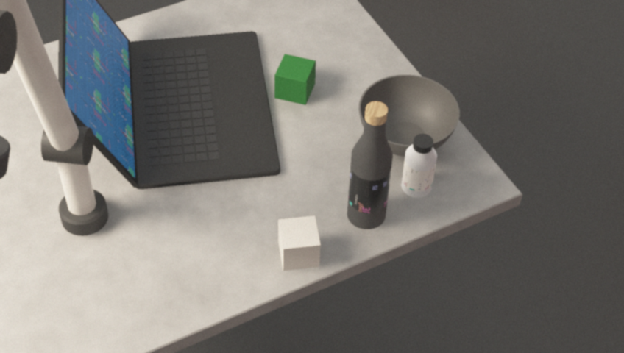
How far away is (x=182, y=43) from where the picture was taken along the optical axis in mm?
1808

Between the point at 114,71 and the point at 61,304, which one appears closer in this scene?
the point at 61,304

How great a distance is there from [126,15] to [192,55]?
111.3 cm

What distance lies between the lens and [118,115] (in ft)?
5.333

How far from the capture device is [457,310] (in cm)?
221.9

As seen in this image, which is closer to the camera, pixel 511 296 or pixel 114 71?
pixel 114 71

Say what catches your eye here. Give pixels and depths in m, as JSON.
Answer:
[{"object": "bowl", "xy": [413, 109], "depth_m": 1.710}, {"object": "bottle", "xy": [370, 171], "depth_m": 1.459}]

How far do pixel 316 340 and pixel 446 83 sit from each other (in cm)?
85.8

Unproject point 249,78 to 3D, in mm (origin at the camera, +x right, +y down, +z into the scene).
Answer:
(-108, -168, 1754)

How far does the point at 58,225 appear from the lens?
1.553 metres

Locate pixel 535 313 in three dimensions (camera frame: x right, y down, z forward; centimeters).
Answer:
(48.4, 29.8, 221.8)

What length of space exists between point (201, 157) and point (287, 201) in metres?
0.159

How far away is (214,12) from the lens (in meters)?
1.884

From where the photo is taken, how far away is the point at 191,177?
5.267 ft

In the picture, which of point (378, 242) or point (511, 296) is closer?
point (378, 242)

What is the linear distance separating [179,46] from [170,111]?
160 millimetres

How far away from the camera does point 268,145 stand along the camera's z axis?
1653 millimetres

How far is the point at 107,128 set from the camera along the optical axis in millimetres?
1560
